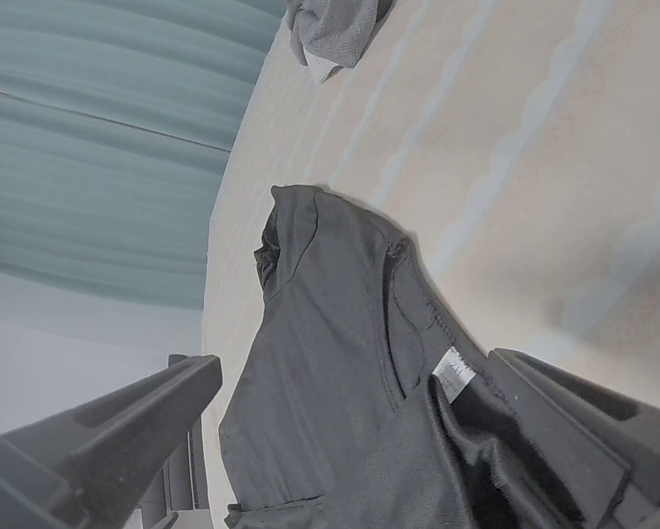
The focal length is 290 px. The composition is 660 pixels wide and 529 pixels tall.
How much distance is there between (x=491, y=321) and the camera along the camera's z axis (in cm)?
13.1

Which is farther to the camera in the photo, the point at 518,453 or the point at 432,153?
the point at 432,153

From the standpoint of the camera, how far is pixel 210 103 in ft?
4.276

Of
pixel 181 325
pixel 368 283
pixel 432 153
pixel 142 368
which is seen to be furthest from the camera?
pixel 181 325

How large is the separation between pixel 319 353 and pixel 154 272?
2.309 metres

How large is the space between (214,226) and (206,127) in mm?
599

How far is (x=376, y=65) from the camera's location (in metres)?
0.236

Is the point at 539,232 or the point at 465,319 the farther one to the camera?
the point at 465,319

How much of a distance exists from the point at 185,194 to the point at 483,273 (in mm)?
1885

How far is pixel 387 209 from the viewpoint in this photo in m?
0.208

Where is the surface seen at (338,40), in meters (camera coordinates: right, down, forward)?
(0.007, -0.235, 0.249)

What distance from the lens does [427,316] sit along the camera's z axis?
0.163 meters

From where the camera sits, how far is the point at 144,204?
5.432 feet

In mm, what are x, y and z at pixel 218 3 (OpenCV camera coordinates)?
(-546, -1168, 947)

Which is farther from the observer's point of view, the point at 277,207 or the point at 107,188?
the point at 107,188

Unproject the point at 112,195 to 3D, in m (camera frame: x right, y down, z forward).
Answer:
(-1.390, -0.379, 1.551)

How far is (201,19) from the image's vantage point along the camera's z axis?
3.236 feet

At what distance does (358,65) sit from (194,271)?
226.7 centimetres

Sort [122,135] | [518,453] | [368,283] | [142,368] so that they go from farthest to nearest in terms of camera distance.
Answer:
[142,368], [122,135], [368,283], [518,453]

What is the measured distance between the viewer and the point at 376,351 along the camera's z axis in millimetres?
197

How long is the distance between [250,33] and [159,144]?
2.594 feet

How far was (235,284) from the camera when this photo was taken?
645 millimetres

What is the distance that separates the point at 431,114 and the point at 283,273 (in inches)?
10.07
